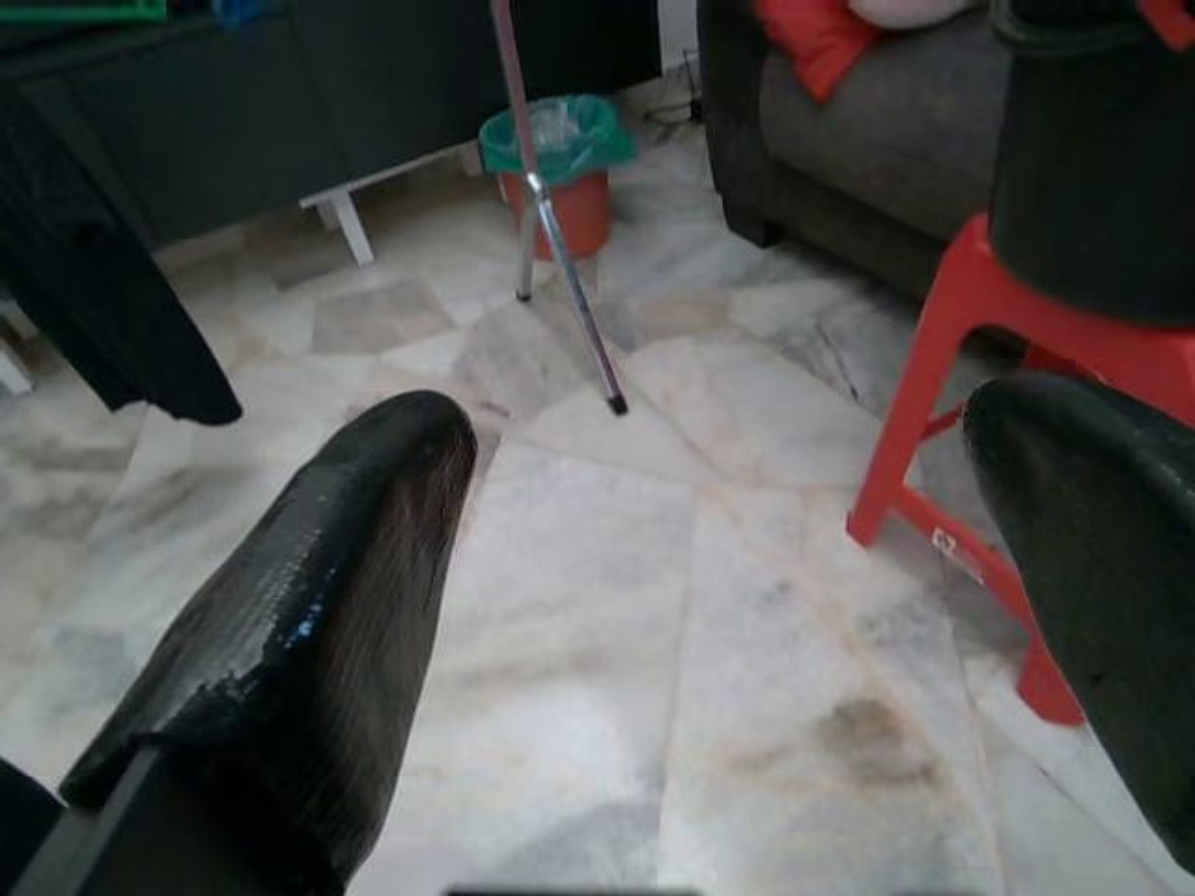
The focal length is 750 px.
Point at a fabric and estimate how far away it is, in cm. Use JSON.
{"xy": [906, 139], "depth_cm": 89.0}
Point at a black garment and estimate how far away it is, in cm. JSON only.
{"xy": [77, 269], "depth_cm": 80.3}
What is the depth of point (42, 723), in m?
0.876
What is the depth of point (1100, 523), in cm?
7.7
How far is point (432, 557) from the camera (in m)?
0.086
